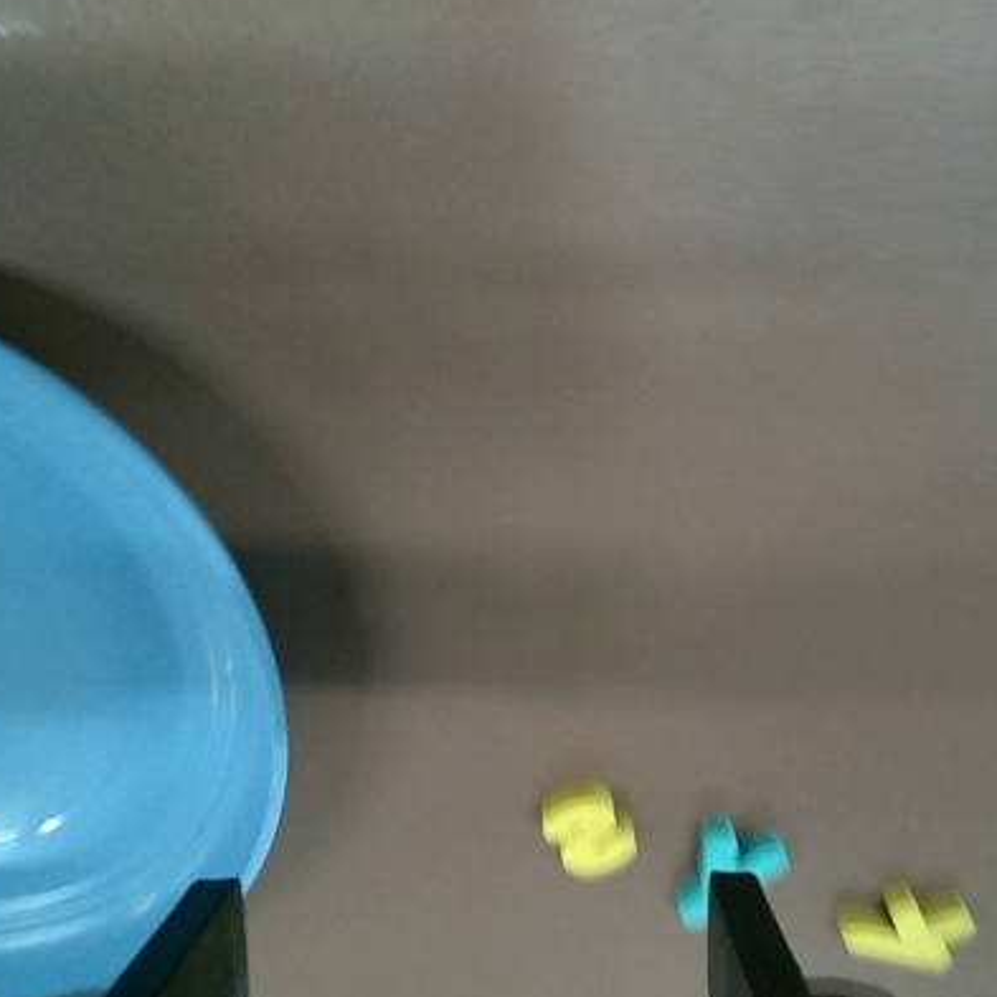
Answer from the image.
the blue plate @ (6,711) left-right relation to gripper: left
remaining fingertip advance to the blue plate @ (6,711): 8 centimeters
